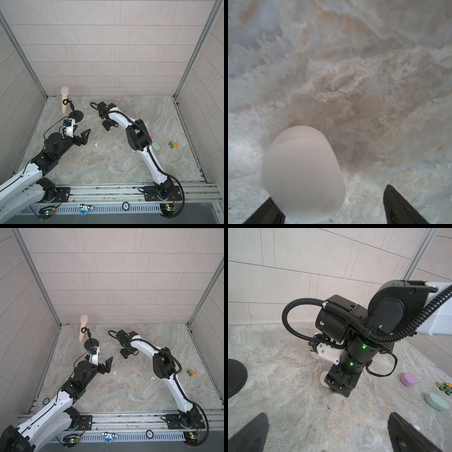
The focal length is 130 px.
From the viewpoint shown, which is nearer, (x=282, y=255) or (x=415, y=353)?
(x=282, y=255)

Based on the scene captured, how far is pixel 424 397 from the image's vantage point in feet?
1.42

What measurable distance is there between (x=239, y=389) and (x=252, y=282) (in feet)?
1.12

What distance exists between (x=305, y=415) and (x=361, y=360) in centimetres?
17.1

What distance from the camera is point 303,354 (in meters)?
0.40

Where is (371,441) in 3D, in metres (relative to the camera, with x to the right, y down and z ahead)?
(0.068, 0.213, 0.277)

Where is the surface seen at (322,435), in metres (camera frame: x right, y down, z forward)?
(-0.039, 0.189, 0.254)

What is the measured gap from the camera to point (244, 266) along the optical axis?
1.263 feet

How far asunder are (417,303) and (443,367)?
0.67 metres

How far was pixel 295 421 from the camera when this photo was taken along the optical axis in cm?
25.7

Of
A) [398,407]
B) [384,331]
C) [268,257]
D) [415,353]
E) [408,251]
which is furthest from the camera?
[408,251]

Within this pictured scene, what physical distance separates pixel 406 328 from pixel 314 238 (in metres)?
0.45

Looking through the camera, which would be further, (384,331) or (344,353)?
(344,353)

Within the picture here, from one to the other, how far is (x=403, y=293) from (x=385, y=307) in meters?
0.03

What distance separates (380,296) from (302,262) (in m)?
0.40

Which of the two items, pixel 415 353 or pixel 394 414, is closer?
pixel 394 414

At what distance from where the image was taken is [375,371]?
0.45 meters

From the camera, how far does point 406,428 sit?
0.07m

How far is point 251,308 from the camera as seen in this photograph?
46.1 cm

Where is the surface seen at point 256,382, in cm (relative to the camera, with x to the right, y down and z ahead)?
(-20.8, 10.0, 28.9)

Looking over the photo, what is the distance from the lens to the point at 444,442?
33.3cm

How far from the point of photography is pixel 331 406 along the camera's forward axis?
307mm

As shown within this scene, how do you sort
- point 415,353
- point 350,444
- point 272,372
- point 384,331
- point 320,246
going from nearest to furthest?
1. point 384,331
2. point 350,444
3. point 272,372
4. point 320,246
5. point 415,353
